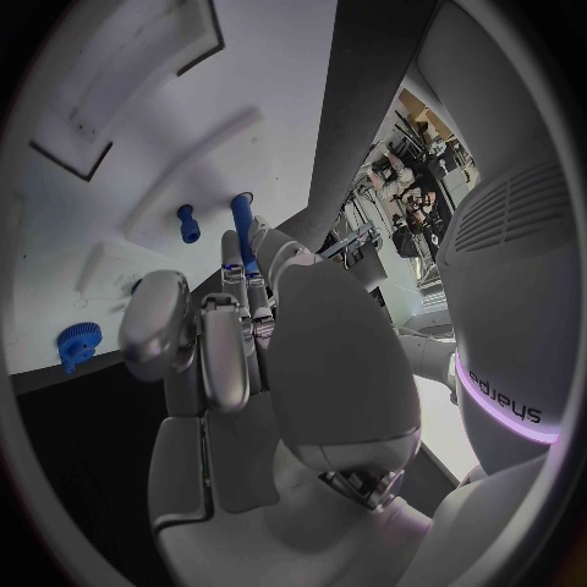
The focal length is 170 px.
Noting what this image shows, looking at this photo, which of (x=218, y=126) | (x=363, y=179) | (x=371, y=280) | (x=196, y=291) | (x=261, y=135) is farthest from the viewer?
(x=363, y=179)

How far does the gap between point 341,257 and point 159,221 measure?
4.608ft

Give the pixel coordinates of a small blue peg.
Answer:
[243,234]

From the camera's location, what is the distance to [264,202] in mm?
169

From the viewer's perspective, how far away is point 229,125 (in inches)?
2.96

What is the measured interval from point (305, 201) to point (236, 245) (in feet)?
0.467

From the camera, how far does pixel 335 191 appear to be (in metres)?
0.262

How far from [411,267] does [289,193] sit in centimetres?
387.6

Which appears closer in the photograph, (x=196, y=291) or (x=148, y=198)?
(x=148, y=198)

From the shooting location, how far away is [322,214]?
0.324 meters

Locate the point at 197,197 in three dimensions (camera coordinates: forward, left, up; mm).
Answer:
(102, 66, 56)

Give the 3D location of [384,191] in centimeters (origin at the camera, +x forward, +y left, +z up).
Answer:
(227.1, -158.7, 134.4)

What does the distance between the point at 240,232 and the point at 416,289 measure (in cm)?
411.0

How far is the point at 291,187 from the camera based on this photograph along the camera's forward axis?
0.178 m

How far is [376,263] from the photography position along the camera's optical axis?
1.287 m

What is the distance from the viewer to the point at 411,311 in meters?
3.176

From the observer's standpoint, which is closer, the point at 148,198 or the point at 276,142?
the point at 148,198

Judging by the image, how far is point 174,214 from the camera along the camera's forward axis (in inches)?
3.90
